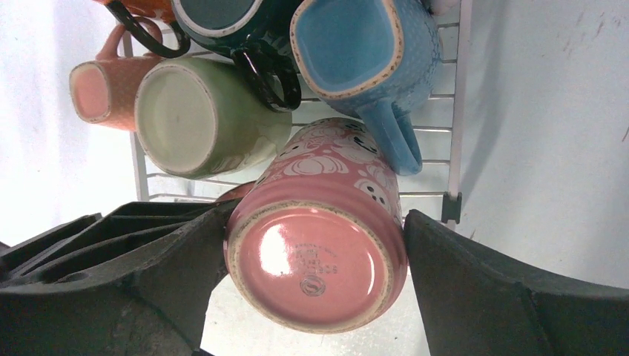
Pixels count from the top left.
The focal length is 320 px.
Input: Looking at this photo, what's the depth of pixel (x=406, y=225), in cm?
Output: Somewhere near 14.1 cm.
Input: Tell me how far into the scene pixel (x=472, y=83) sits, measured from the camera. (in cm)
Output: The camera is 25.8 cm from pixel (x=472, y=83).
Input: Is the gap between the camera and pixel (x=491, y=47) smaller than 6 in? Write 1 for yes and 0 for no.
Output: 0
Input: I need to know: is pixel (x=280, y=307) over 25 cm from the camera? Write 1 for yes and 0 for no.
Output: 0
